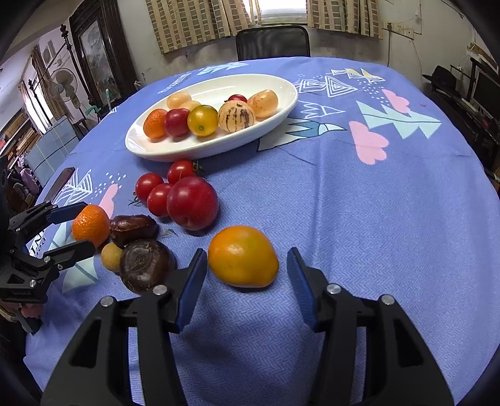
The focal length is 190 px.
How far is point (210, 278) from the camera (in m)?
0.12
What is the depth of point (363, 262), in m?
0.11
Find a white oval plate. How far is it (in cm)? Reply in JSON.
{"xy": [200, 150], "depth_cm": 16.4}
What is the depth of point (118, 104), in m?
1.22
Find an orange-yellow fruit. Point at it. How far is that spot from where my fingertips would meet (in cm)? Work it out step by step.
Where the fingertips would meet: pixel (249, 256), depth: about 12.9 cm
Orange-yellow fruit: pixel (243, 256), depth: about 9.6 cm
Forward = object depth - fingertip depth = 9.6 - 12.9 = -3.3 cm
Right of the fingertips: about -0.3 cm
Down from the fingertips: about -0.9 cm
Straight-line distance = sqrt(forward^2 + right^2 + down^2) = sqrt((-3.3)^2 + (-0.3)^2 + (-0.9)^2) = 3.4 cm
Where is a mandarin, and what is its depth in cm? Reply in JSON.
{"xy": [91, 225], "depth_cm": 13.7}
